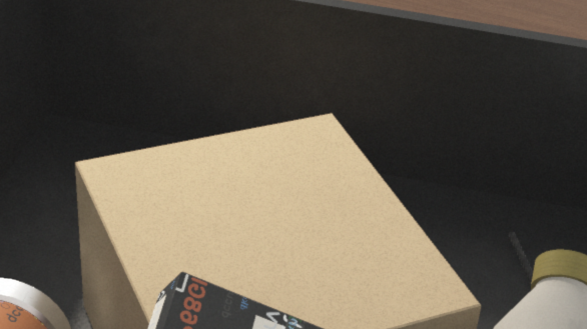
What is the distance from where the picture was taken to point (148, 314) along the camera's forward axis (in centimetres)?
52.0

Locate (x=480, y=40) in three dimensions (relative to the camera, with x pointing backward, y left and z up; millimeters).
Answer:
(-708, -112, 74)

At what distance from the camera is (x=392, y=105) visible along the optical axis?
74.8cm

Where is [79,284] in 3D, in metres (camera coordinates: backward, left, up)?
(-0.679, 0.121, -0.068)

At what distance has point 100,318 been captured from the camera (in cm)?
62.4

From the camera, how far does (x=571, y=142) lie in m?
0.73

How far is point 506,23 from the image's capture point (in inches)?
94.13

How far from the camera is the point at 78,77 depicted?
79.0 cm

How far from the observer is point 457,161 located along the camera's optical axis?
0.76 m

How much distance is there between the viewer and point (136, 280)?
537mm

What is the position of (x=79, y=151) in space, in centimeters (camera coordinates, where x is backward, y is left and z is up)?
(-78.1, 13.9, 0.9)

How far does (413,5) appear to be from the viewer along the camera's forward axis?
242.8cm

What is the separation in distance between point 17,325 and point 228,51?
260mm
